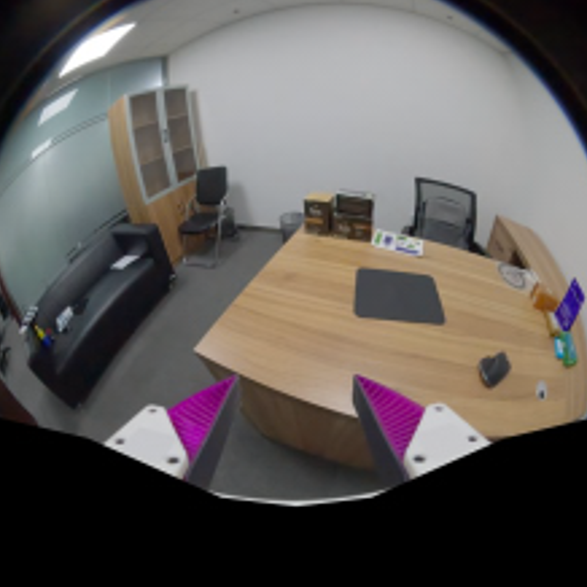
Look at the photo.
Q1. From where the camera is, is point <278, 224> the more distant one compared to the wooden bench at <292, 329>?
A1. Yes

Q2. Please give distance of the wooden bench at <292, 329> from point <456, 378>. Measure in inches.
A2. Approx. 16.3 inches

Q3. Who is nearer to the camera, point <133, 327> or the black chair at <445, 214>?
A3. The black chair at <445, 214>

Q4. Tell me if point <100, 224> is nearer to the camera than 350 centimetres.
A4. Yes

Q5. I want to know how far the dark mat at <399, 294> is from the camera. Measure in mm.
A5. Approx. 622 millimetres

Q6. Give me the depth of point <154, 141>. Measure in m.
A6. Approx. 1.501 metres

